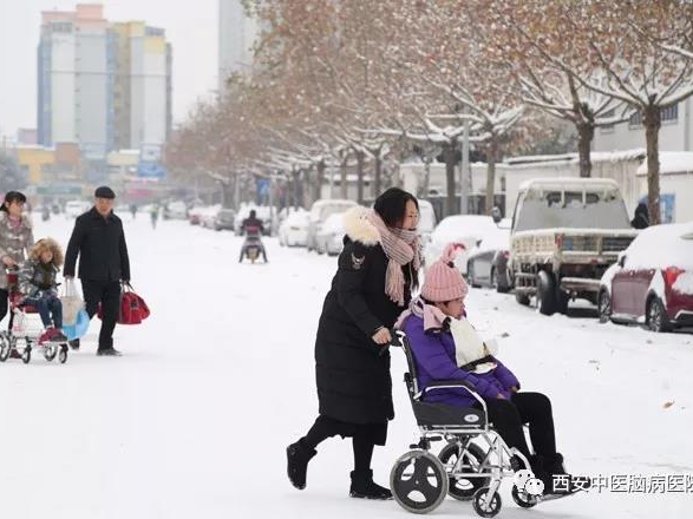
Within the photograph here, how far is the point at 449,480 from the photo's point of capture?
9252 millimetres

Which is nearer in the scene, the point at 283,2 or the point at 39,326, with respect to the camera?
the point at 39,326

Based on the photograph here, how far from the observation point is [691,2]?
26741 millimetres

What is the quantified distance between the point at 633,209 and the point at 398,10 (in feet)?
29.2

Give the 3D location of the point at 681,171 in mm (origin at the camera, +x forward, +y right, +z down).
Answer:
(43973, 8151, -2138)

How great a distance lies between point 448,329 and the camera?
896 centimetres

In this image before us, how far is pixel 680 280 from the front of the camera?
2195 cm

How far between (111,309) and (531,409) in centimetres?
983

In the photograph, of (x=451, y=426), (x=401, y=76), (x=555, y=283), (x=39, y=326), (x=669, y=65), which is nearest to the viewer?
(x=451, y=426)

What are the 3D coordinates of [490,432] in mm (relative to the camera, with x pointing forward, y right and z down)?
(8831, 704, 845)

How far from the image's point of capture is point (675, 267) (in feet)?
72.4

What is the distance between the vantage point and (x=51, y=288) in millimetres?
17316

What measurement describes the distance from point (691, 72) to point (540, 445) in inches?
1090

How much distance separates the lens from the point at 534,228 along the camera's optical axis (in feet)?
99.6

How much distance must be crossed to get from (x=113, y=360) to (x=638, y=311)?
327 inches

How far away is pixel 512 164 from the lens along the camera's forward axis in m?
69.9

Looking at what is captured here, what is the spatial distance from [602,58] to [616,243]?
6.38 m

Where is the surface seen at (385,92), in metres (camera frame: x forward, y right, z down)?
(56.91, 1.23, -5.26)

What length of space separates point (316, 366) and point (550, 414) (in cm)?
142

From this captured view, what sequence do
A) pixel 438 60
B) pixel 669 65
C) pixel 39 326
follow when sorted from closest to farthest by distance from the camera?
pixel 39 326
pixel 669 65
pixel 438 60

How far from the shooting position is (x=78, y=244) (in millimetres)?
17880

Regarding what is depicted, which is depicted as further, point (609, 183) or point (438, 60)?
point (438, 60)

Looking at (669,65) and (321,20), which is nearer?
(669,65)
